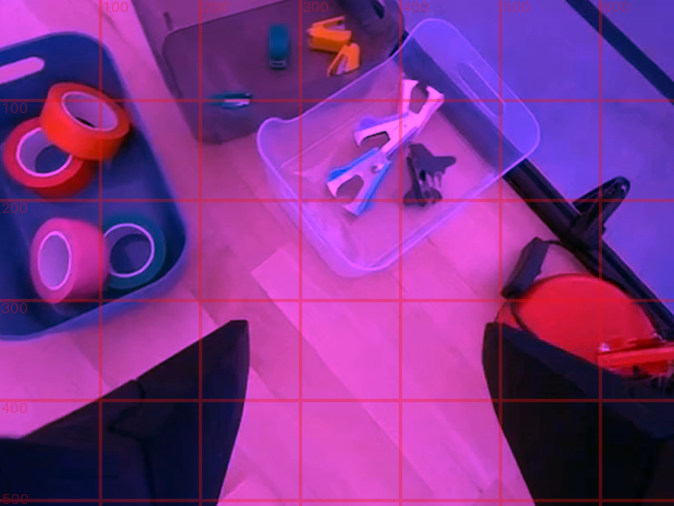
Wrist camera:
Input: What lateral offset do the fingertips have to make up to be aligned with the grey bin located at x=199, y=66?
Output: left 5.1 inches
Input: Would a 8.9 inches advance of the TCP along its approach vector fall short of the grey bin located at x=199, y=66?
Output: yes
